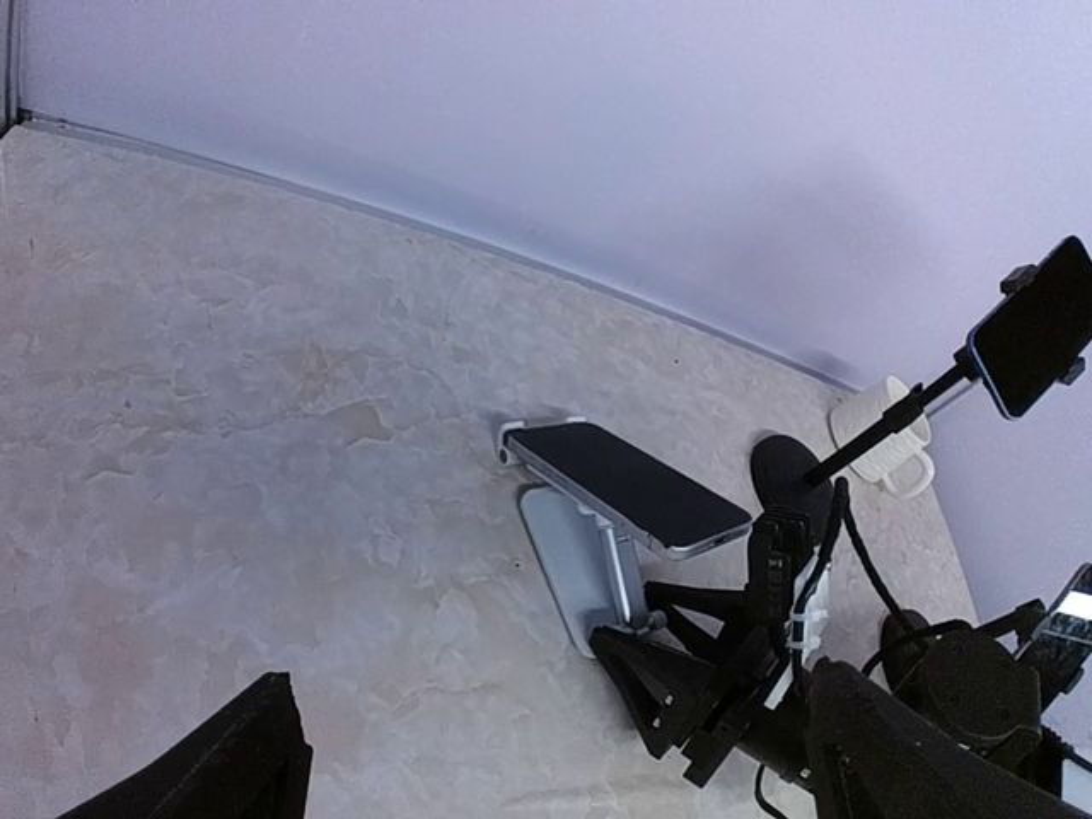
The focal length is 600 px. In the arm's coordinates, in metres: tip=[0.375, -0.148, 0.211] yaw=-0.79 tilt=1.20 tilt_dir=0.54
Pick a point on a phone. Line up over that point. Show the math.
Phone: pixel (666, 511)
Spot straight below the gripper: (330, 766)
Error right in the image ≈ 0.158 m
Error up in the image ≈ 0.148 m
Image right, in the arm's axes = (cos(yaw), sin(yaw)) = (cos(-0.79), sin(-0.79)) = (0.704, -0.710)
Image up, in the arm's axes = (-sin(yaw), cos(yaw)) = (0.710, 0.704)
Move = error right × image right + error up × image up = 0.158 × (0.704, -0.710) + 0.148 × (0.710, 0.704) = (0.216, -0.008) m
Goal = tip + move = (0.375, -0.148) + (0.216, -0.008) = (0.591, -0.156) m
Distance to move = √(0.216² + (-0.008)²) = 0.216 m
Lined up already (within 0.02 m)? 0.216 ≥ 0.02, so no
